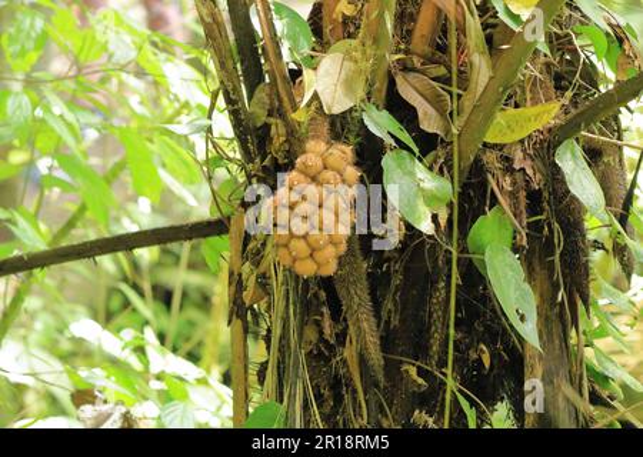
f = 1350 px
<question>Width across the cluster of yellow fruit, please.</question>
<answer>0.12 m</answer>
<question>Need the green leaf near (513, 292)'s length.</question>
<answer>0.17 m</answer>
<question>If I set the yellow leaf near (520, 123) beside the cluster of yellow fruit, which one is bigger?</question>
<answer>the cluster of yellow fruit</answer>
